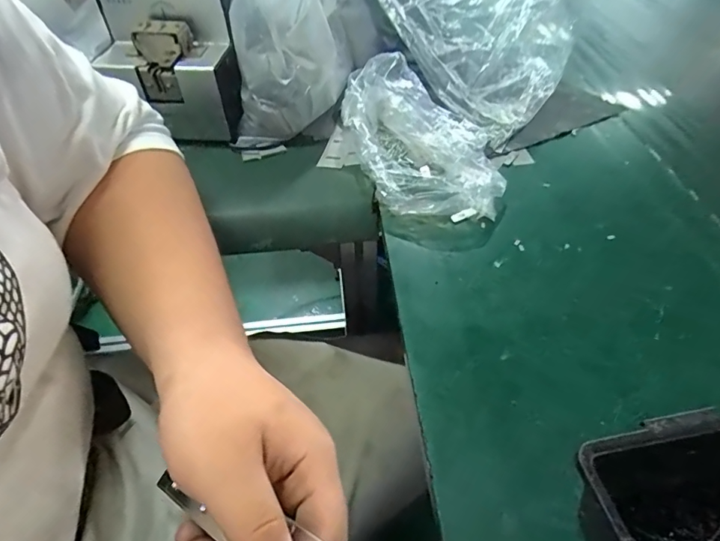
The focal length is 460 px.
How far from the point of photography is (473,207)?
1.319ft

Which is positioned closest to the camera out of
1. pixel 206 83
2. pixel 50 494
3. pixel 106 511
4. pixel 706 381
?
pixel 50 494

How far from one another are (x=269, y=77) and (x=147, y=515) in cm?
36.5

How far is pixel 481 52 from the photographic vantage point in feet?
1.900

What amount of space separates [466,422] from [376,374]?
200 millimetres

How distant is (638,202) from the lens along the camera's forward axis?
428mm

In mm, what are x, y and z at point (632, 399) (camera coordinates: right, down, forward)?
(169, 79, 284)

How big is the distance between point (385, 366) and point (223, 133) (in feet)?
0.955

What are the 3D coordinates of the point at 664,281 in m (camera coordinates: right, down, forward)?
(0.234, 0.008, 0.353)

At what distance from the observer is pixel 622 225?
401 millimetres

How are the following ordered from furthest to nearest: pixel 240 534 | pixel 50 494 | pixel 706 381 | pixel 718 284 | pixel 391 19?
pixel 391 19 > pixel 718 284 > pixel 706 381 > pixel 50 494 > pixel 240 534

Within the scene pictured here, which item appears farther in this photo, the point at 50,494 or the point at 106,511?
the point at 106,511

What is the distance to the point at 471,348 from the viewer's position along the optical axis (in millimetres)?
310

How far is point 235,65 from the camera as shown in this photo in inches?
18.06

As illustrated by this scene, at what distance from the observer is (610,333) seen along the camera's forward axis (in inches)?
12.43

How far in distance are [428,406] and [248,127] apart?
329 mm

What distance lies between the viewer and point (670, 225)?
40.2 centimetres

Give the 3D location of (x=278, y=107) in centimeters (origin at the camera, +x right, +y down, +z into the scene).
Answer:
(-7.9, -15.9, 44.8)

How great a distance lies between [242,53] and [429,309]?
301 mm

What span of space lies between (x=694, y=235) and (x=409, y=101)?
0.277m

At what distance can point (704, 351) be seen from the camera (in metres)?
0.309

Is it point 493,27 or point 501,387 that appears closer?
point 501,387

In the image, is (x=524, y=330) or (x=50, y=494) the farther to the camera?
(x=524, y=330)
